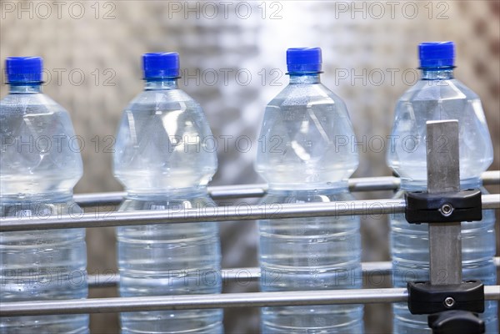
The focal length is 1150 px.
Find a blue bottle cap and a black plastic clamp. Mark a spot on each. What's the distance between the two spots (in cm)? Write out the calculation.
Blue bottle cap: at (23, 69), depth: about 94.8 cm
Black plastic clamp: at (443, 207), depth: about 87.1 cm
Gap across the image: about 35.1 cm
Depth gap = 94.8 - 87.1 = 7.7 cm
Total distance = sqrt(gap across the image^2 + depth gap^2) = sqrt(35.1^2 + 7.7^2) = 35.9 cm
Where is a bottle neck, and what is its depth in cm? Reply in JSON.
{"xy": [437, 73], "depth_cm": 98.1}
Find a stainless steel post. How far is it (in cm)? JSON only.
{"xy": [442, 184], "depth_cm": 88.0}
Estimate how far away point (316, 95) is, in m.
1.014
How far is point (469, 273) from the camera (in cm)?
98.5
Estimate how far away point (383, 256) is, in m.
1.093
